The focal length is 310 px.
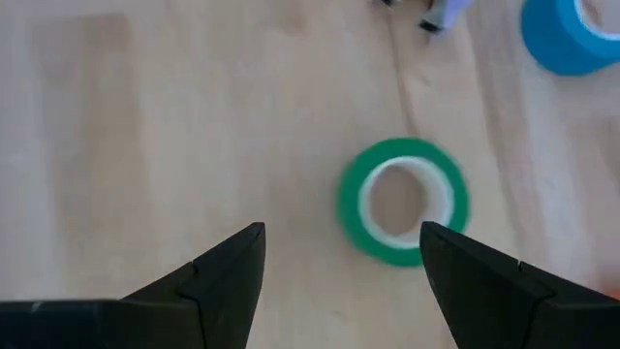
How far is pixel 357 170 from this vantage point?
0.148 metres

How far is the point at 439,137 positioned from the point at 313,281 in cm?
10.3

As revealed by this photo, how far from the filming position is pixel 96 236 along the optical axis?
0.510 ft

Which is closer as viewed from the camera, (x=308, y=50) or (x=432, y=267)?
(x=432, y=267)

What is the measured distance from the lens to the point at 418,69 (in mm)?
174

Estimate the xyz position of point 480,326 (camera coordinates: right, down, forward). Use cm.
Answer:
(4.0, 3.5, 7.4)

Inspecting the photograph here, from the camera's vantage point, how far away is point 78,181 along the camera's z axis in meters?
0.157

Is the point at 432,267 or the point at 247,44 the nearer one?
the point at 432,267

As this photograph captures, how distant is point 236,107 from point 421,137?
0.101 m

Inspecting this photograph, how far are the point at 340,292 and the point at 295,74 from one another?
11.7cm

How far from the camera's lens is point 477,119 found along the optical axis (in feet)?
0.571

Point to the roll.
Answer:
(401, 201)

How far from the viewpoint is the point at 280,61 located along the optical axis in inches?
6.65

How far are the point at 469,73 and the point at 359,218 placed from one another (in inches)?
4.21

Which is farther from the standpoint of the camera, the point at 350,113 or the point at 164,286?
the point at 350,113

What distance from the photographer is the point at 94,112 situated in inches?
6.29

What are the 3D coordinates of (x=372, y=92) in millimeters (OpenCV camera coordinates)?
(33, -47, 171)

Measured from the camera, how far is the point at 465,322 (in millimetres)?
81
